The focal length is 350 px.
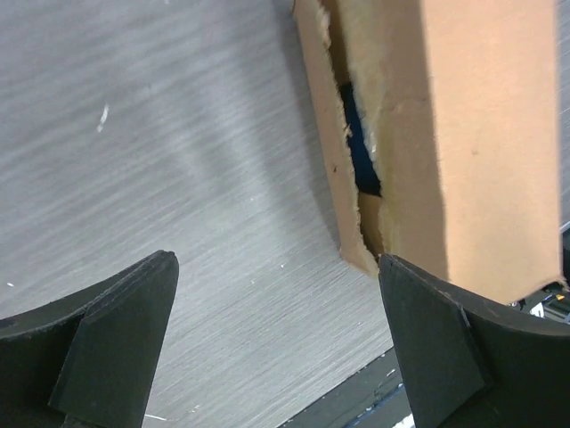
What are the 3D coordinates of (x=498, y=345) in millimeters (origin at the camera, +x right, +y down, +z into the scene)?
(42, 26, 68)

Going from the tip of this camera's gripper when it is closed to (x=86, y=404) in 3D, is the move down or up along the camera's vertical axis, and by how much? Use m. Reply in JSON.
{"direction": "down", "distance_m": 0.025}

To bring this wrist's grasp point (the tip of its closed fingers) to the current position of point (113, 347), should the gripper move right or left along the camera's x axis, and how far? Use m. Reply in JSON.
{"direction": "left", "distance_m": 0.042}

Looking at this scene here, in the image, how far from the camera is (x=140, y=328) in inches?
4.31

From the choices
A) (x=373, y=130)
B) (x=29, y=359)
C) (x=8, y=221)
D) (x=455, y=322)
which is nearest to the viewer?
(x=29, y=359)

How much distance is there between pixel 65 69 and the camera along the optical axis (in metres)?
0.277

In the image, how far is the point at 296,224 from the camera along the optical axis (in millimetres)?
363

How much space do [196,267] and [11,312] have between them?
0.518ft

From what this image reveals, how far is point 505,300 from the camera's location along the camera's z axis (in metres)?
0.250

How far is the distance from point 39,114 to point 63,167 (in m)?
0.044

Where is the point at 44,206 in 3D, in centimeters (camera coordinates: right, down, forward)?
(-20.2, -0.8, 29.0)

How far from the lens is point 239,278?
355mm

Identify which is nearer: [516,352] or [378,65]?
[516,352]

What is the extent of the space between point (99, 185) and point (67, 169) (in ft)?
0.088

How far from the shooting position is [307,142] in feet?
1.153

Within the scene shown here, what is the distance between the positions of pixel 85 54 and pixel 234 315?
26.9 cm

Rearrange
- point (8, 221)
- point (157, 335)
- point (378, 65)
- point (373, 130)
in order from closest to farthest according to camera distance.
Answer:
point (157, 335) → point (378, 65) → point (373, 130) → point (8, 221)

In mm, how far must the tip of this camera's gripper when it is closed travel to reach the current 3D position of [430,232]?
133

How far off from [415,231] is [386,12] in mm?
144

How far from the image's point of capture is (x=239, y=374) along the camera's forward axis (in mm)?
374

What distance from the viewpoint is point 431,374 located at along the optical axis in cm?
9.8

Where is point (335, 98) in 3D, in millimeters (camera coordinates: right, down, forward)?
(40, -94, 280)

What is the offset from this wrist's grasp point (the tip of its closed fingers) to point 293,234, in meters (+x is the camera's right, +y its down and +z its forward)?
(0.011, 0.001, 0.216)

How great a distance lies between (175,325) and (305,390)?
174 mm

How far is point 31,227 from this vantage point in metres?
0.289

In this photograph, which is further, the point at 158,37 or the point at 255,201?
the point at 255,201

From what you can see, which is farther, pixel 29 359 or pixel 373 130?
pixel 373 130
